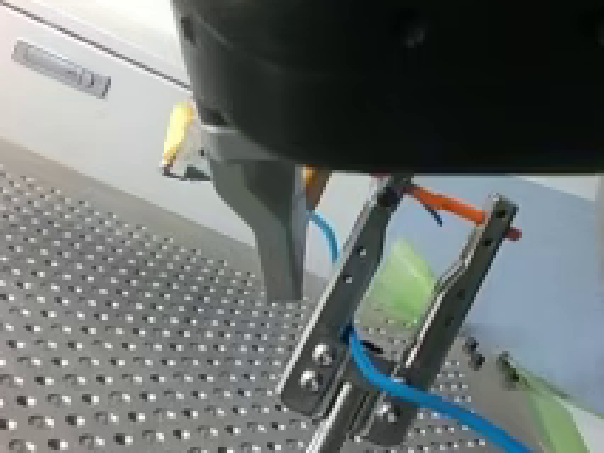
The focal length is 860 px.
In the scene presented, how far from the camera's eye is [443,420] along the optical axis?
1.656ft

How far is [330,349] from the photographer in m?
0.192

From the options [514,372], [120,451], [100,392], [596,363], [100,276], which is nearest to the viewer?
[120,451]

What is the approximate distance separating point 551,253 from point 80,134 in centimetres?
60.3

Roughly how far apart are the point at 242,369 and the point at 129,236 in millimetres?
160

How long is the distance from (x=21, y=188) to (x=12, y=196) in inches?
0.88

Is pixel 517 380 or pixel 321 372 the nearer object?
pixel 321 372

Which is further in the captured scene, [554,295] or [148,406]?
[554,295]

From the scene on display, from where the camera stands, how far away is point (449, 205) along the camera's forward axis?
0.620ft

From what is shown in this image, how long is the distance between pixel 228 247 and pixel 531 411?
24.8 cm

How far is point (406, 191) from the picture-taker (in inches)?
7.30

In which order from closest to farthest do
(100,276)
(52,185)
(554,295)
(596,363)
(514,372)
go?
(100,276) < (52,185) < (514,372) < (596,363) < (554,295)

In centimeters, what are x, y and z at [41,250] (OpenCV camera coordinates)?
(-14.4, 1.4, 49.9)

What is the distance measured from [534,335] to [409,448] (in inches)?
14.15

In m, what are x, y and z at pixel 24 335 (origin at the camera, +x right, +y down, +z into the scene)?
(-0.123, 0.049, 0.399)

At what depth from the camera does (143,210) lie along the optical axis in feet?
2.099

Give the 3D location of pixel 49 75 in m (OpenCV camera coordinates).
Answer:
(-0.309, -0.187, 1.108)

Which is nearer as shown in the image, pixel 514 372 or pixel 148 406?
pixel 148 406

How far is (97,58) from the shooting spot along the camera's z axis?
1104 millimetres

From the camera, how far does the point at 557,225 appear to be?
1.041 m

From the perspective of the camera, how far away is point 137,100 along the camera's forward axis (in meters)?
1.115

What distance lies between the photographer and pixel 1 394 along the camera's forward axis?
348 millimetres

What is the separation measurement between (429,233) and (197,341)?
1.498 feet
